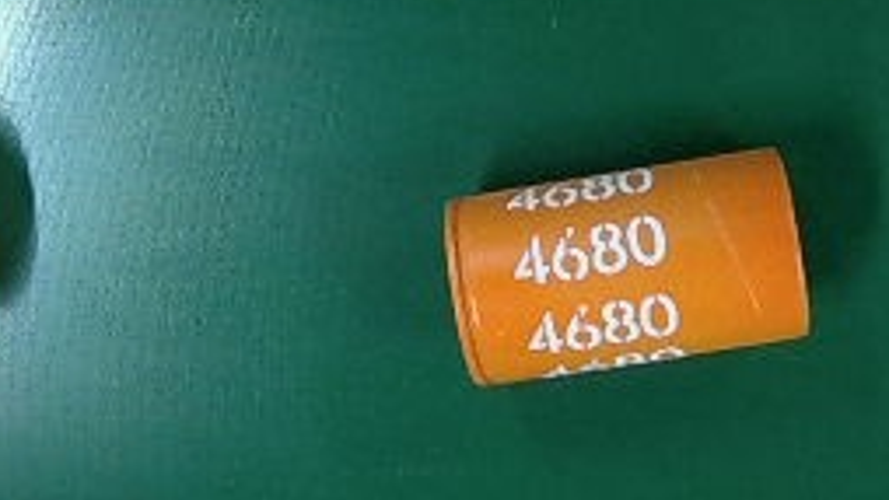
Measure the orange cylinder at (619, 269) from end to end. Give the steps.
Physical span ≈ 8.2 cm
Opposite edges: (452, 297), (797, 240)
Apparent span = sqrt((797 - 452)^2 + (297 - 240)^2) = 350 px
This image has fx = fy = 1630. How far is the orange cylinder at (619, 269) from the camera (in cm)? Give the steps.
Distance = focal length * physical span / apparent span = 1630 * 8.2 / 350 = 38.2 cm
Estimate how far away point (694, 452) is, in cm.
42.0
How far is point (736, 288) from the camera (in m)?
0.38
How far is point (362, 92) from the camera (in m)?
0.41
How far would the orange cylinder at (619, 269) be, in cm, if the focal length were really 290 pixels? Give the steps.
Distance = focal length * physical span / apparent span = 290 * 8.2 / 350 = 6.8 cm
